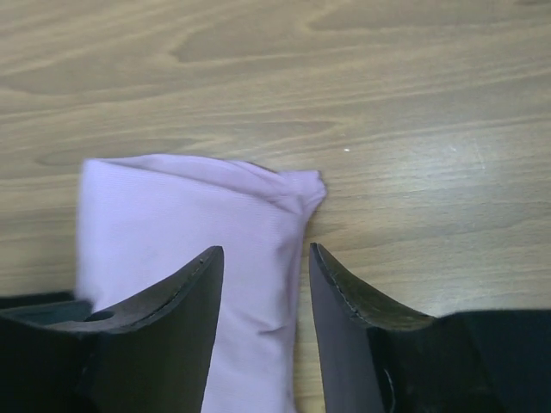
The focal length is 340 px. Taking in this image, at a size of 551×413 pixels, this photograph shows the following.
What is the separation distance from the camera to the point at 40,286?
299 millimetres

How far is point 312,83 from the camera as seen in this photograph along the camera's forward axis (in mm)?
241

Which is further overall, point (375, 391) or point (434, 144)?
point (434, 144)

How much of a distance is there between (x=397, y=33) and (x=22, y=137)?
1.046ft

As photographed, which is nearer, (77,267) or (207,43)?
(207,43)

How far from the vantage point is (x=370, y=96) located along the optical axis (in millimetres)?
233

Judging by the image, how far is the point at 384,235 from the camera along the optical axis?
234 millimetres

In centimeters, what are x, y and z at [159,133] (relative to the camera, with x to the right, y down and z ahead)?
(-9.3, -5.9, 26.8)

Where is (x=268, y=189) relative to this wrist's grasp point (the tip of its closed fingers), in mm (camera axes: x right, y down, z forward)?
(-1, -33, 100)

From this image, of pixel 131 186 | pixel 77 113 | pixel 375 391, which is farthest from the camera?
pixel 77 113

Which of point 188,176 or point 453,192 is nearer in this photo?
point 453,192

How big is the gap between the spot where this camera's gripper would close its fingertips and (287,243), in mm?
78

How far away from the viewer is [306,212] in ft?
0.791

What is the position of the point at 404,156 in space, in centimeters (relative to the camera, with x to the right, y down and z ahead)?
(8.6, -3.6, 23.0)

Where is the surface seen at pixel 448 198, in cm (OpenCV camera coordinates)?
(11.4, -0.7, 22.5)

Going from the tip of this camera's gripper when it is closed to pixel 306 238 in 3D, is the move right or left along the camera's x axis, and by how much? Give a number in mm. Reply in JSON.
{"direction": "right", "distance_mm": 27}

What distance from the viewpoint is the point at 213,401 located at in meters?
0.235

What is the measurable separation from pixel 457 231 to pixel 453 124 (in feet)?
0.233

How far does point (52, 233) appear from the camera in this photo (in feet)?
0.965

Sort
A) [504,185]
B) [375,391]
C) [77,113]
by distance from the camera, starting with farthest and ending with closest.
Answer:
1. [77,113]
2. [504,185]
3. [375,391]

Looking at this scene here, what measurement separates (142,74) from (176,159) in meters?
0.076

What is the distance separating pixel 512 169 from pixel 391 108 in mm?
86

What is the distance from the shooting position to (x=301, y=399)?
0.824 feet

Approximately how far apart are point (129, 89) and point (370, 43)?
0.619 feet

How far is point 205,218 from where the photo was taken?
0.237m

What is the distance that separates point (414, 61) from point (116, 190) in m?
0.229

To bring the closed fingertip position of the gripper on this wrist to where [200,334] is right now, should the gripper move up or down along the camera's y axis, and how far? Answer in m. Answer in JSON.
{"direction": "down", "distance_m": 0.020}
